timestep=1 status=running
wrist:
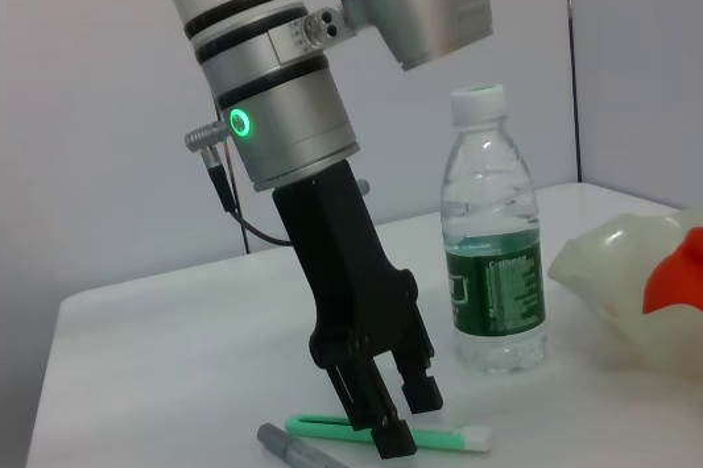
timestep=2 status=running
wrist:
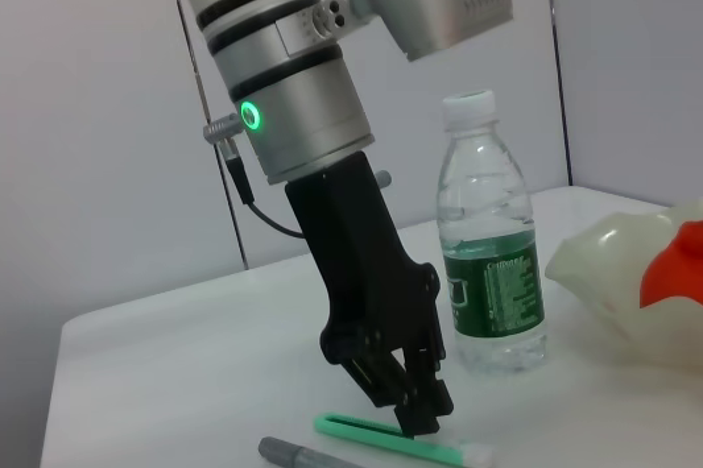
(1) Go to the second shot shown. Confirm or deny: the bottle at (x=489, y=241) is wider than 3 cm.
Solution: Yes
